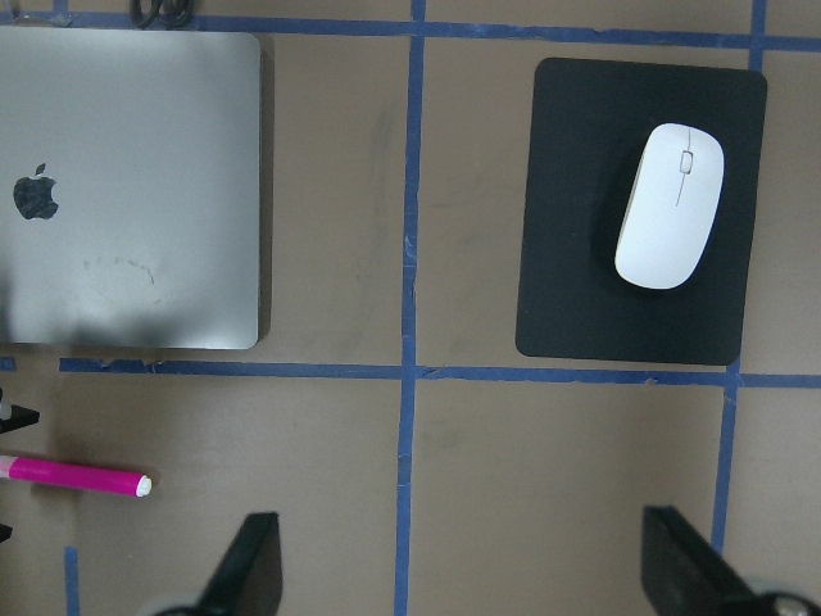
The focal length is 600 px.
What two moves in the plane perpendicular to the gripper's axis would put the TCP in line with the mouse?
(a) right: 16.7 cm, down: 11.9 cm
(b) left: 16.7 cm, down: 11.9 cm
(c) left: 16.7 cm, up: 11.9 cm
(d) right: 16.7 cm, up: 11.9 cm
-> d
Is the mouse still farther away than 20 cm along the line the tool tip is pointing?
(a) No
(b) Yes
-> b
